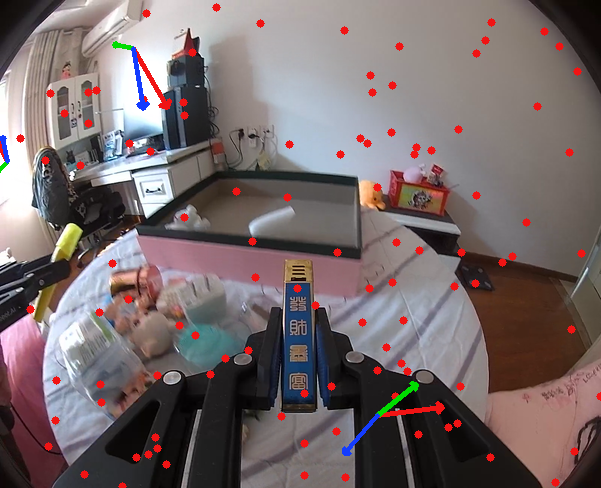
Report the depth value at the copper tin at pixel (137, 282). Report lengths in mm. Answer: Close to 195 millimetres.
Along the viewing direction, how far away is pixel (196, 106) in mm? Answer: 1055 millimetres, roughly.
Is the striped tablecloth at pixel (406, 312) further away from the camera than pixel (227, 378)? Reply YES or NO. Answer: YES
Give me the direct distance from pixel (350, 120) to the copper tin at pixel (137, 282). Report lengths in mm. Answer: They're about 1325 millimetres apart.
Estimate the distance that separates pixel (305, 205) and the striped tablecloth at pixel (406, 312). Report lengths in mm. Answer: About 264 millimetres.
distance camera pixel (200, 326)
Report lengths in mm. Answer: Roughly 173 millimetres.
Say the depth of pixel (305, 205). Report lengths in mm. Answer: About 407 millimetres from the camera.
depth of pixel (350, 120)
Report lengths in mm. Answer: About 1134 millimetres.
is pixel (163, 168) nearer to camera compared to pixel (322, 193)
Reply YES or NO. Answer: NO
